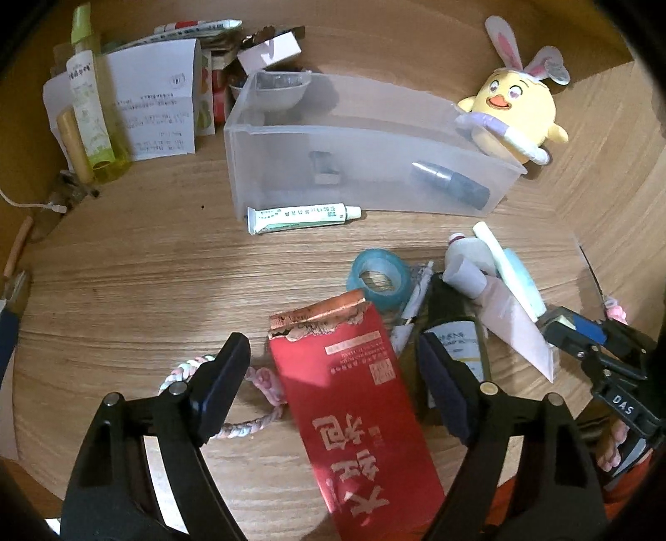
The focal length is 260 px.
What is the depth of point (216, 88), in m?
0.215
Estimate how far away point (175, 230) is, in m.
0.171
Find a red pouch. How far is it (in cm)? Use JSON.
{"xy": [348, 399], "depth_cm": 10.2}
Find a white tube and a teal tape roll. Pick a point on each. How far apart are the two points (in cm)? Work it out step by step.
White tube: at (269, 220), depth ≈ 17.7 cm
Teal tape roll: at (378, 260), depth ≈ 16.5 cm
Offset across the image ≈ 8.0 cm
Depth offset = 17.7 - 16.5 = 1.2 cm
Total distance = √(offset across the image² + depth offset²) = √(8.0² + 1.2²) = 8.1 cm
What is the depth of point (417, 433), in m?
0.096
